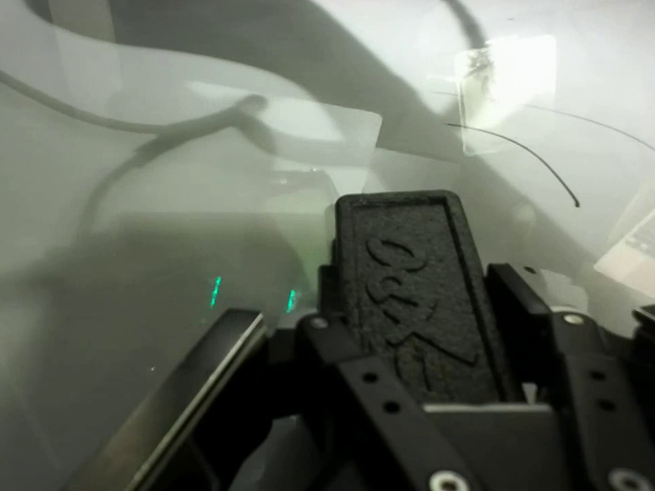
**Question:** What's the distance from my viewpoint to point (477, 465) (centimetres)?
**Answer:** Around 8.2 cm

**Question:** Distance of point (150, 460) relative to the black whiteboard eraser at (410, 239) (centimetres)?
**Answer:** Around 11.6 cm

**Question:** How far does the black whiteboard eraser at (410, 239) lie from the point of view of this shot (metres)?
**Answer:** Around 0.174 m

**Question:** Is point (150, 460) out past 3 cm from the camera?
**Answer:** Yes

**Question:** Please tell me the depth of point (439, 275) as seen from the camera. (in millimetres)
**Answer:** Around 162 mm

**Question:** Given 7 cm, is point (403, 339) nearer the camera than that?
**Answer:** No

